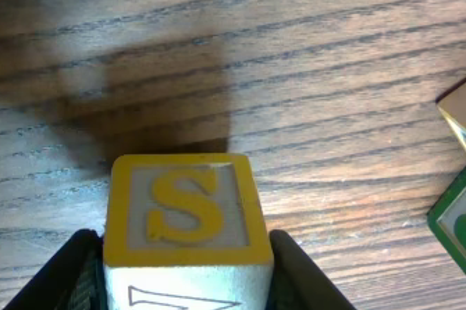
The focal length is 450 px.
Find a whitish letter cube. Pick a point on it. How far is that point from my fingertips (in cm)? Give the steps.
Where the fingertips would meet: at (165, 255), depth ≈ 9.5 cm
Whitish letter cube: at (188, 256), depth ≈ 7.8 cm
Forward = object depth - fingertip depth = 7.8 - 9.5 = -1.7 cm
Right of the fingertips ≈ 0.4 cm
Down from the fingertips ≈ -0.6 cm
Total distance = sqrt(forward^2 + right^2 + down^2) = sqrt((-1.7)^2 + 0.4^2 + (-0.6)^2) = 1.8 cm
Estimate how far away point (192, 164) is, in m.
0.096
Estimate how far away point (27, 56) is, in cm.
8.6
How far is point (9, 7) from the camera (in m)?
0.080
